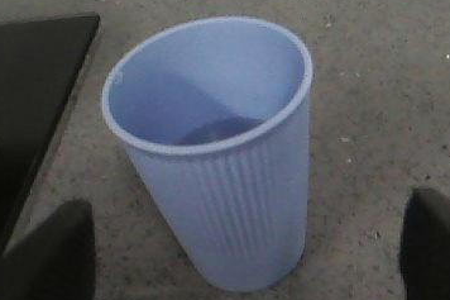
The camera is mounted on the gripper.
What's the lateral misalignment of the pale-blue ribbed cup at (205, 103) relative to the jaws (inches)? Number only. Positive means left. +0.8
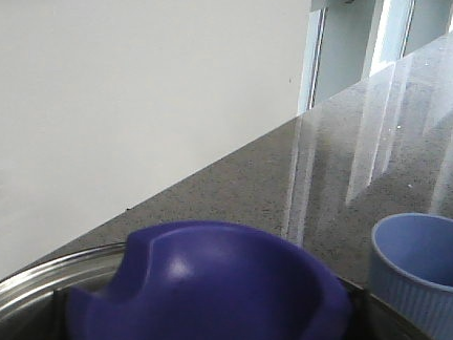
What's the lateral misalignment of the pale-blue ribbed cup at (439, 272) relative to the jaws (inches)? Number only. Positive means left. -6.4
